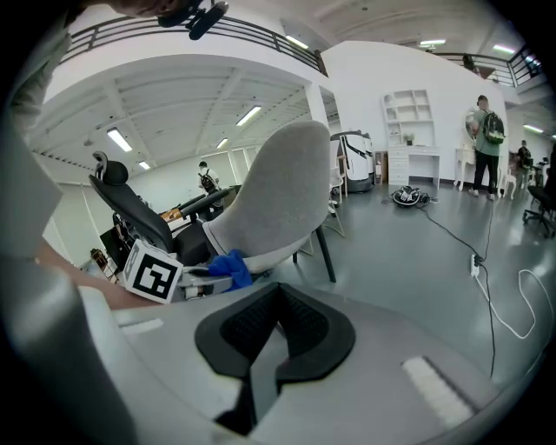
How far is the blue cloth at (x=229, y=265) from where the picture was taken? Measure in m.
0.267 meters.

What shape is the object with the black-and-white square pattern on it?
It is shaped like a cube.

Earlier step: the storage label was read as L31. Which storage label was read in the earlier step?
L31

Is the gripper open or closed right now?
The black fingers look closed or nearly so, with their tips meeting at the far end.

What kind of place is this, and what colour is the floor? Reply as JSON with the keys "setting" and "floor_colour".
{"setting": "large indoor room", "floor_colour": "grey"}

